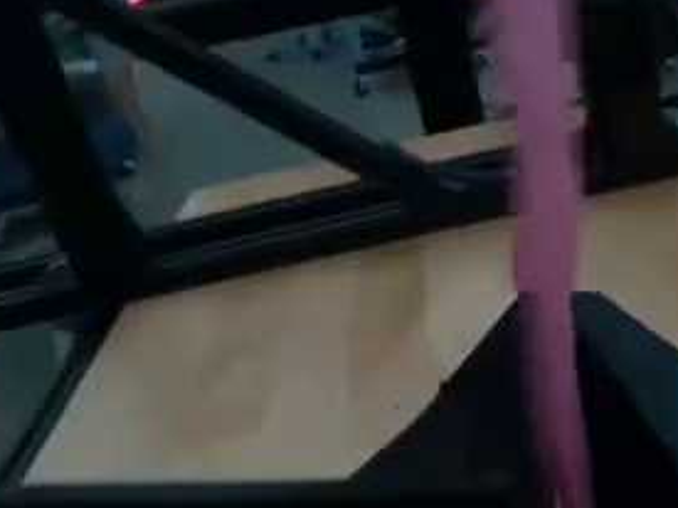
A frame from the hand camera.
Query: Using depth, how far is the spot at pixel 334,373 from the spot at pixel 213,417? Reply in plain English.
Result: approx 6.4 cm
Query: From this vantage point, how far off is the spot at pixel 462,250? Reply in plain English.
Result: Around 50.5 cm.
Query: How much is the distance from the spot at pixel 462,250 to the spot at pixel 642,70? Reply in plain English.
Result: ~16.4 cm
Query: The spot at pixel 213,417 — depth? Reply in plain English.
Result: Roughly 43.1 cm.
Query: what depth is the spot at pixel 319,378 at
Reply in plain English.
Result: The camera is 43.1 cm from the spot at pixel 319,378.
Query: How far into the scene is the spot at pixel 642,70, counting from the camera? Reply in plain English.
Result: Estimated at 48.3 cm.
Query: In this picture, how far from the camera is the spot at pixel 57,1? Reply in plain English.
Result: It's about 49.2 cm away.
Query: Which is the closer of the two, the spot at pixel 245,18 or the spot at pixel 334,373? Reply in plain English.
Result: The spot at pixel 334,373 sits closer.
